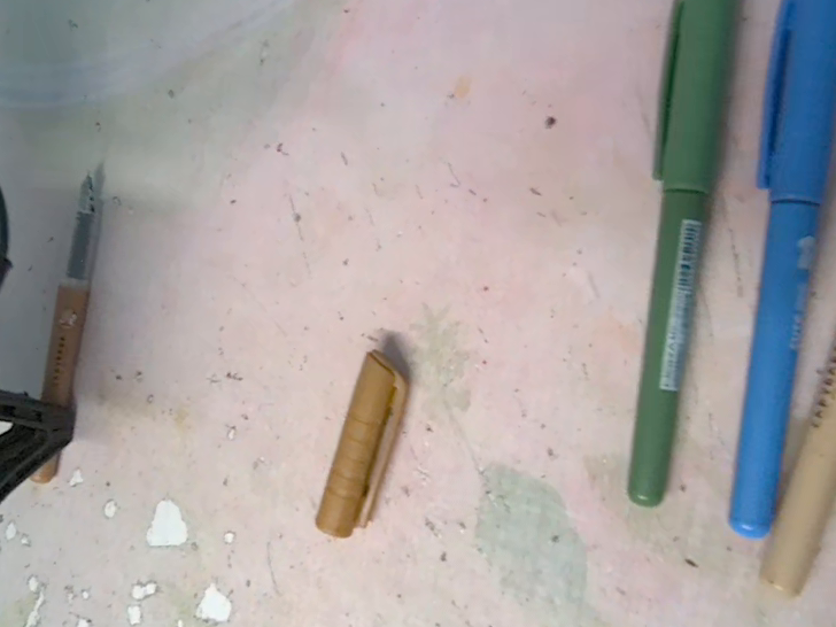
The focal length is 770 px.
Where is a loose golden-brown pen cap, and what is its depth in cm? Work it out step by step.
Location: (360, 447)
Edges: (339, 538), (392, 358)
Apparent size = sqrt((392 - 339)^2 + (538 - 358)^2) = 188 px
True size ≈ 5.9 cm
Distance from the camera = focal length * true size / apparent size = 770 * 5.9 / 188 = 24.2 cm
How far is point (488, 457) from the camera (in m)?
0.243
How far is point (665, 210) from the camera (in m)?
0.213
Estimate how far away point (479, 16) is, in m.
0.253
